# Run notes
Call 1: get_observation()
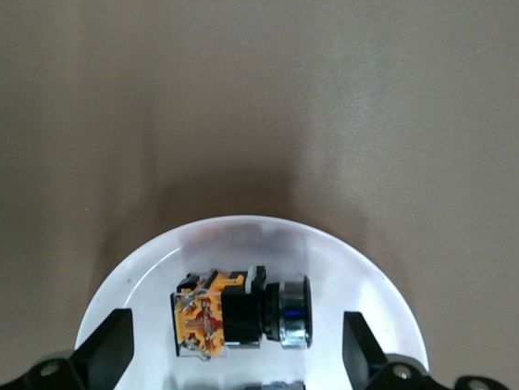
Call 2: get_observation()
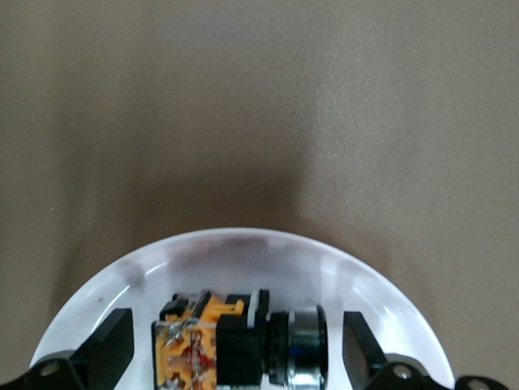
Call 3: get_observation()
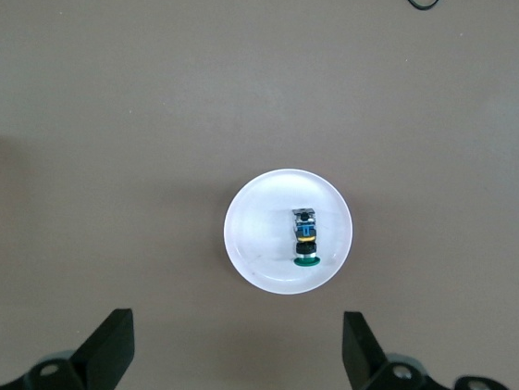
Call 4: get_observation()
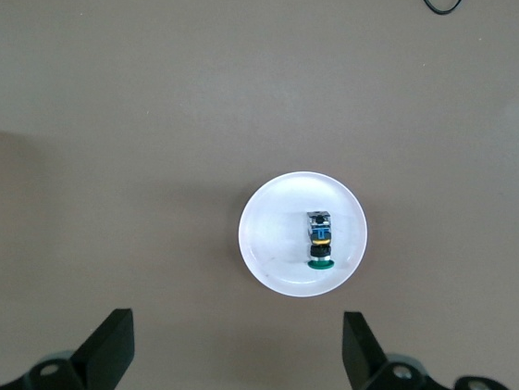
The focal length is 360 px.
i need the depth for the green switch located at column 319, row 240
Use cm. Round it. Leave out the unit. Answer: 50
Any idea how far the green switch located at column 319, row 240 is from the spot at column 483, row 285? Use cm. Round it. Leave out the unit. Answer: 27
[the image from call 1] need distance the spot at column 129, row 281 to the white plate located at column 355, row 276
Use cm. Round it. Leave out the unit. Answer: 12
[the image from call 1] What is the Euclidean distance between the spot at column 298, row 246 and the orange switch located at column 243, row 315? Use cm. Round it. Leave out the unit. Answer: 4
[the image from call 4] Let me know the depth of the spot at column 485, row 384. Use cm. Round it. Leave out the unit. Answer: 10
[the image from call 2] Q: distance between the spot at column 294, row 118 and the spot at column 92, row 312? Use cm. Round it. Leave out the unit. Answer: 12
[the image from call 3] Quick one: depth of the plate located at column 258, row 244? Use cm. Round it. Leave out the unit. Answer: 53
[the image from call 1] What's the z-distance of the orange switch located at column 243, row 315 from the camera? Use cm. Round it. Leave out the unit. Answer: 17
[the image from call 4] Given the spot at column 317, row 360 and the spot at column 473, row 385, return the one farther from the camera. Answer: spot at column 317, row 360
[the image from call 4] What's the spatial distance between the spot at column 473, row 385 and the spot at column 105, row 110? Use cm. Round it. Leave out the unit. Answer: 53
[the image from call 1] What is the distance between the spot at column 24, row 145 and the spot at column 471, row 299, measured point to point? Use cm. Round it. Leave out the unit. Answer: 26
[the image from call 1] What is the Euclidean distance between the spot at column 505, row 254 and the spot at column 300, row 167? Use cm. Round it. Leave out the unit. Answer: 12
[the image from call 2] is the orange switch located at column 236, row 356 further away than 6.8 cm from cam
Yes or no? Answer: Yes
